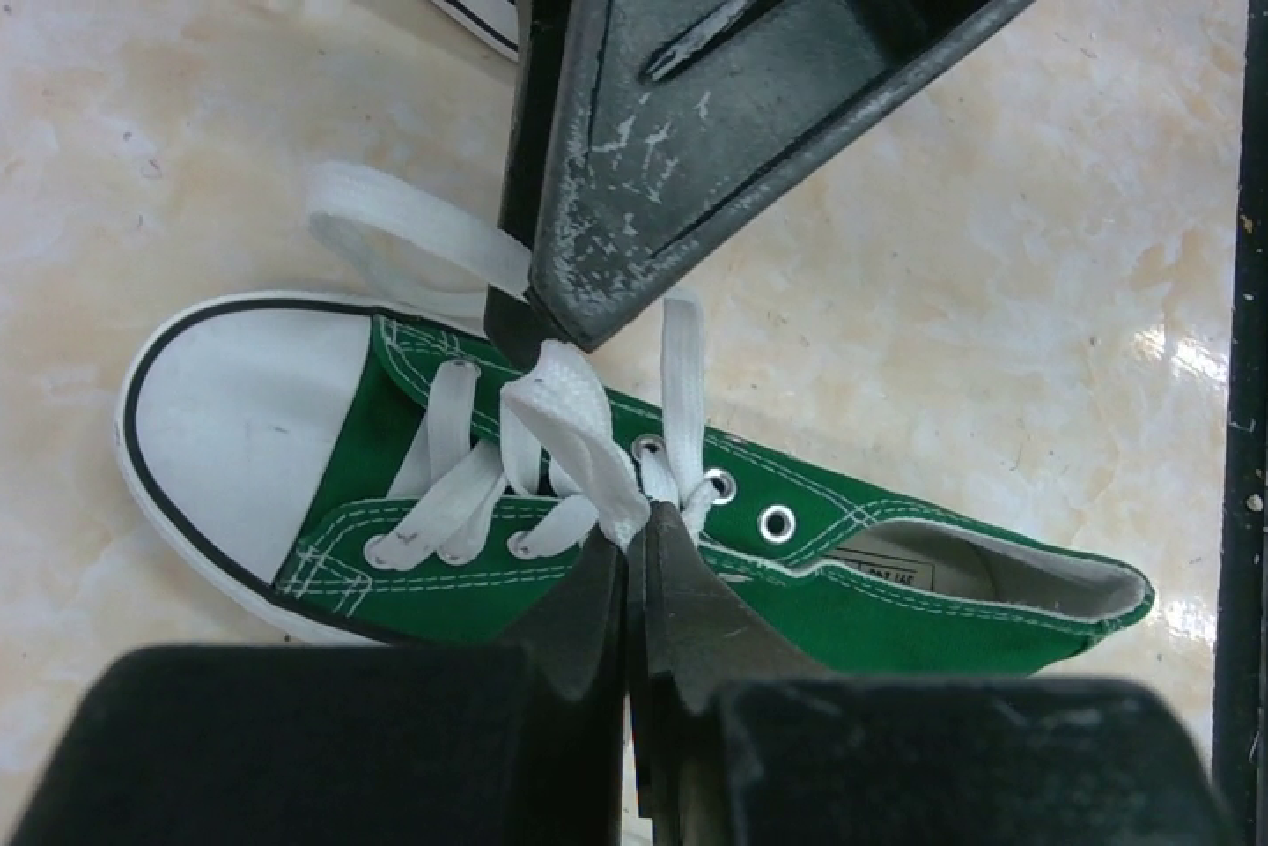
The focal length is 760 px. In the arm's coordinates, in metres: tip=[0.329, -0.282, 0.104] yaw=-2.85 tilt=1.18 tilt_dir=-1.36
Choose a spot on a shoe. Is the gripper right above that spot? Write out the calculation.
Shoe: pixel (377, 476)
Spot straight below the gripper: (587, 573)
Offset right in the picture ≈ -0.058 m
Offset up in the picture ≈ 0.016 m
Picture right, in the arm's axes = (cos(yaw), sin(yaw)) = (cos(-2.85), sin(-2.85)) = (-0.958, -0.287)
Picture up, in the arm's axes = (-sin(yaw), cos(yaw)) = (0.287, -0.958)
Move = offset right × picture right + offset up × picture up = -0.058 × (-0.958, -0.287) + 0.016 × (0.287, -0.958) = (0.060, 0.001) m
New position = tip + move = (0.329, -0.282) + (0.060, 0.001) = (0.389, -0.281) m
Distance to move = √(0.060² + 0.001²) = 0.060 m
Lined up (within 0.02 m)? 0.060 ≥ 0.02, so no
